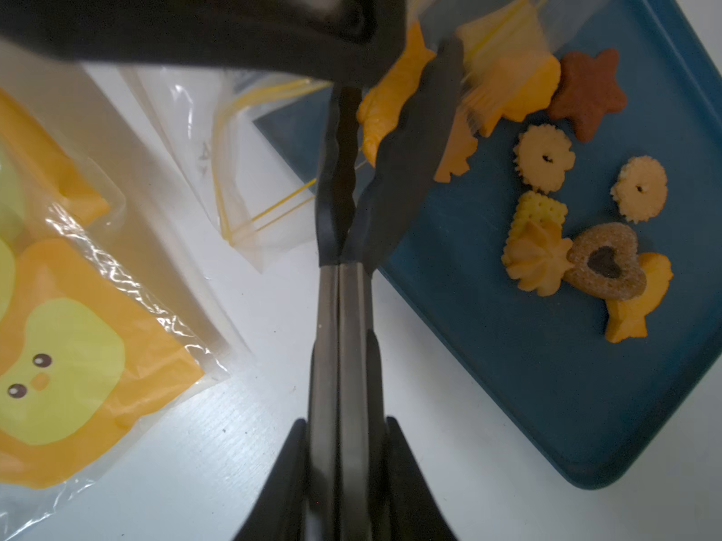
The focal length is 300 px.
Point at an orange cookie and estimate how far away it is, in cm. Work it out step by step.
Pixel: (638, 190)
Edge pixels: (626, 218), (656, 160)
Apparent span = √((656 − 626)² + (218 − 160)²) = 65 px
Real span ≈ 4.5 cm
Depth = focal length × real span ÷ apparent span = 300 × 4.5 ÷ 65 = 20.8 cm
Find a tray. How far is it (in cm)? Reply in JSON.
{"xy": [590, 395], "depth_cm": 22.9}
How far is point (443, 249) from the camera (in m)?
0.203
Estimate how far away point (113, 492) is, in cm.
17.9
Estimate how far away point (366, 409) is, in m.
0.079
